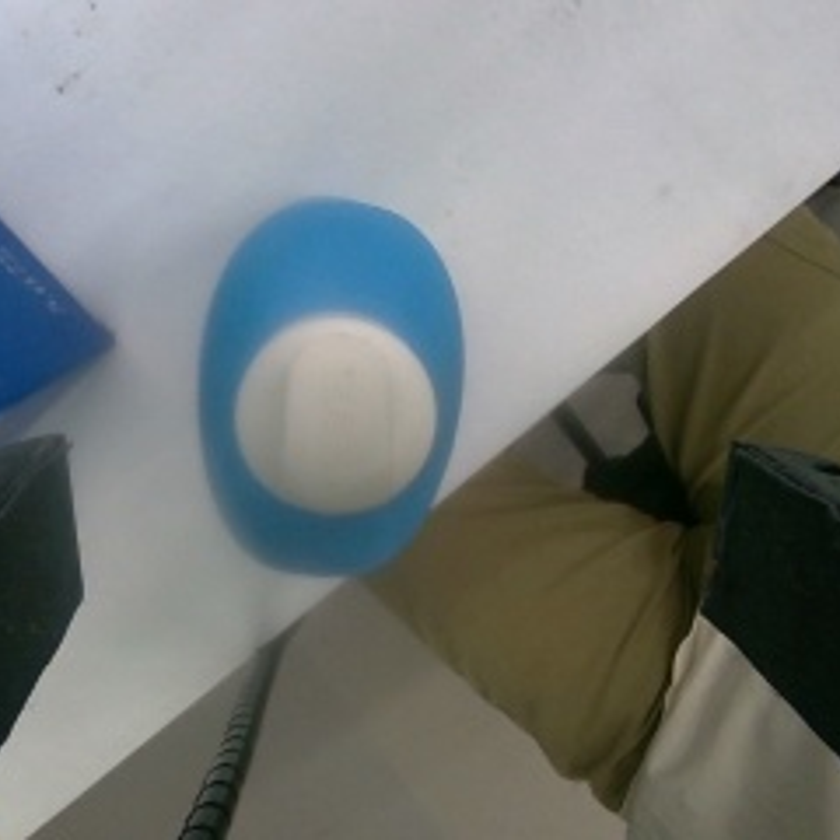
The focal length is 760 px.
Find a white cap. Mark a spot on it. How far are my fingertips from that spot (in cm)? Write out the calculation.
Where the fingertips would meet: at (380, 471), depth ~ 11.4 cm
White cap: at (337, 407), depth ~ 11.5 cm
Ahead = object depth - fingertip depth = 11.5 - 11.4 = 0.1 cm
Right of the fingertips ~ -0.6 cm
Down from the fingertips ~ -0.9 cm
Distance = sqrt(ahead**2 + right**2 + down**2) = sqrt(0.1**2 + (-0.6)**2 + (-0.9)**2) = 1.1 cm
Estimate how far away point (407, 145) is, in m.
0.291
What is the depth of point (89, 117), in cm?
28.6
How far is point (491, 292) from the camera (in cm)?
30.6
